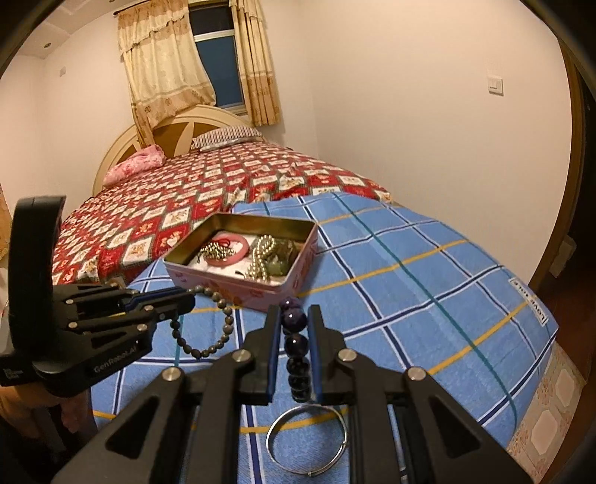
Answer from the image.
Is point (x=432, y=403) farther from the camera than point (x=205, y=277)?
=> Nope
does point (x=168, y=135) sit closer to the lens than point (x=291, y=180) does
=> Nope
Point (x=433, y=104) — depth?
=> 89.9 centimeters
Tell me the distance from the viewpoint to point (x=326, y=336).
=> 9.2 centimeters
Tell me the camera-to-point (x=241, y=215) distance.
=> 38.4 centimeters
